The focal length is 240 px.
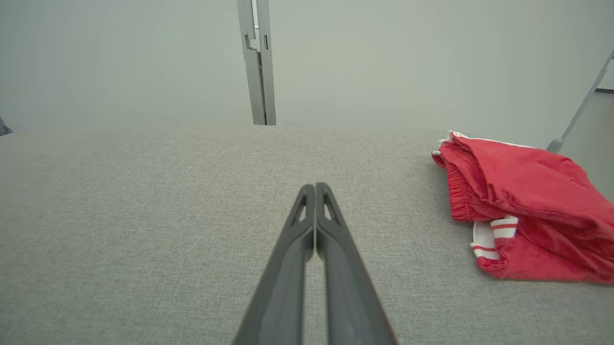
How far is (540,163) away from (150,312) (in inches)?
16.33

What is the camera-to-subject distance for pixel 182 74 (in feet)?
2.361

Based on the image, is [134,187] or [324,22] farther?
[324,22]

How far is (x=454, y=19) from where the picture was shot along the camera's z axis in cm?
60.1

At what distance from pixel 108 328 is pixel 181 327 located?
0.055m

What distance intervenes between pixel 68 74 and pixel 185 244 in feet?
3.023

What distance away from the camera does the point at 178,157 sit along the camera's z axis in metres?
0.347

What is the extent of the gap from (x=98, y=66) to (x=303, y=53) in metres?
0.647

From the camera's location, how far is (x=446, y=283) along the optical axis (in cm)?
19.8

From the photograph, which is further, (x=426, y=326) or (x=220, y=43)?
(x=220, y=43)

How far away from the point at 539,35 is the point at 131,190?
0.979 m

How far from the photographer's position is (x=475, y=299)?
18.8 cm

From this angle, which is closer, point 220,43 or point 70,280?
point 70,280

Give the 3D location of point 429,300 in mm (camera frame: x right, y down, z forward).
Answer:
(99, 105, 187)

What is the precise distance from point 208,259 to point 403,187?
0.771 ft

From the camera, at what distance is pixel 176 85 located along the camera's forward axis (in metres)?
0.737

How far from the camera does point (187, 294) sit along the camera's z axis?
18.7 centimetres

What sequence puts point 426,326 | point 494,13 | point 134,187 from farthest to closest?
1. point 494,13
2. point 134,187
3. point 426,326

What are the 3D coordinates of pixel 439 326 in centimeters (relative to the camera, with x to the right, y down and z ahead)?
(10.0, 11.7, 17.3)

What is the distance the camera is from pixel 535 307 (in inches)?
7.16

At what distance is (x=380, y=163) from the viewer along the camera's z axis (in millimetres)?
344

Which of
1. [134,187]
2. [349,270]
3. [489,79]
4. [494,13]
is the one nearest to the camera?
[349,270]

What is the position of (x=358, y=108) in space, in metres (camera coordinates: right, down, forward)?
(0.164, -0.196, 0.746)
